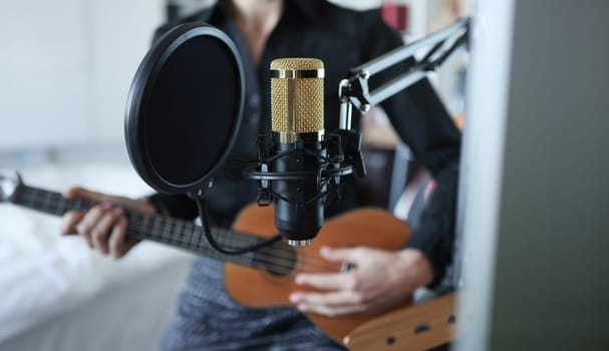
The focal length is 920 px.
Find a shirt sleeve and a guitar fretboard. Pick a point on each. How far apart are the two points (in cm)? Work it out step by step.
Shirt sleeve: pixel (423, 144), depth ≈ 131.7 cm
Guitar fretboard: pixel (154, 227), depth ≈ 121.4 cm
Offset in the image plane ≈ 38.7 cm
Depth offset = 131.7 - 121.4 = 10.3 cm
Distance = √(offset in the image plane² + depth offset²) = √(38.7² + 10.3²) = 40.0 cm
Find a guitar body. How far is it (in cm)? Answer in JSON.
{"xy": [309, 257], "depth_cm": 129.6}
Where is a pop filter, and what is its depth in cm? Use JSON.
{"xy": [185, 107], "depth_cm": 91.5}
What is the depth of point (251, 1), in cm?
123.4
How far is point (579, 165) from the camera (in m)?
0.824
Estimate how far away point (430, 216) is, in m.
1.271
